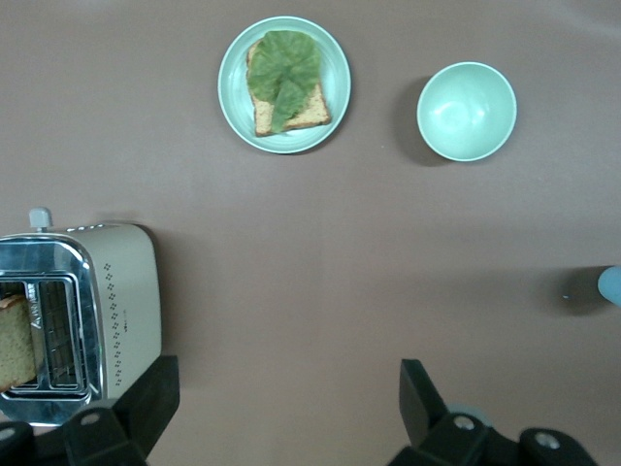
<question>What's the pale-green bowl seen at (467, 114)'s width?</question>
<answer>~133 mm</answer>
